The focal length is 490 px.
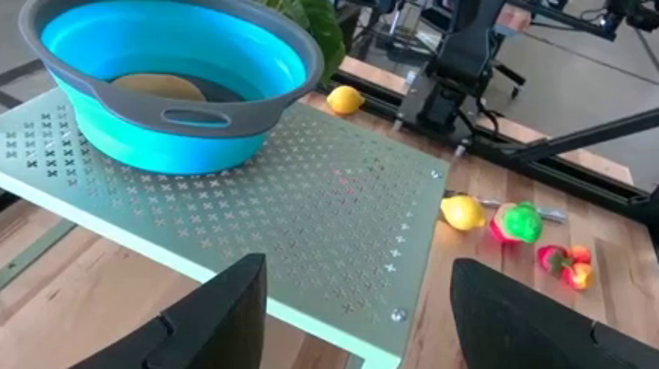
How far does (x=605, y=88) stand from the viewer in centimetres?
346.3

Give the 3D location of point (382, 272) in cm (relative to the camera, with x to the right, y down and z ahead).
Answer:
(3.4, 5.8, 32.0)

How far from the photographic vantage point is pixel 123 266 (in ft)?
1.489

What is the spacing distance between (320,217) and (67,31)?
227 mm

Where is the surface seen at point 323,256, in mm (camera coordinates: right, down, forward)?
(-4, 47, 319)

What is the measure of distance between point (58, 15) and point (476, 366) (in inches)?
14.42

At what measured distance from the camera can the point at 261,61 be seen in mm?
407

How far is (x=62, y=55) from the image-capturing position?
343 mm

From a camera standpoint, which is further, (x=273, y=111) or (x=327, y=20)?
(x=327, y=20)

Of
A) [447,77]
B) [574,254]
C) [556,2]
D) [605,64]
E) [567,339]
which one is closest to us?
[567,339]

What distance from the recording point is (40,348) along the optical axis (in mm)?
372

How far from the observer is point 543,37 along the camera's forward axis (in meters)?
3.895

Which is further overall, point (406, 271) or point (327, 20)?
point (327, 20)

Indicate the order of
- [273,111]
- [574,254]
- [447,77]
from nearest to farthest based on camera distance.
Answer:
[273,111]
[574,254]
[447,77]

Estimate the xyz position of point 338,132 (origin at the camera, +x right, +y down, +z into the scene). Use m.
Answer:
(0.008, -0.047, 0.444)

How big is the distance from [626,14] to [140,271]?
63.62 inches

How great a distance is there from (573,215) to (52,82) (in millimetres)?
2126

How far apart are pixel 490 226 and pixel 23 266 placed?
53.2 cm

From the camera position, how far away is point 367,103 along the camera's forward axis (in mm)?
812

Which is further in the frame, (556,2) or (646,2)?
(556,2)

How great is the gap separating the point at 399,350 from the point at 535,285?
0.376 meters

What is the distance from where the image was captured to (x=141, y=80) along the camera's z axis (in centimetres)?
38.6

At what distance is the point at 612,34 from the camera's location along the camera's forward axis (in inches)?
63.56
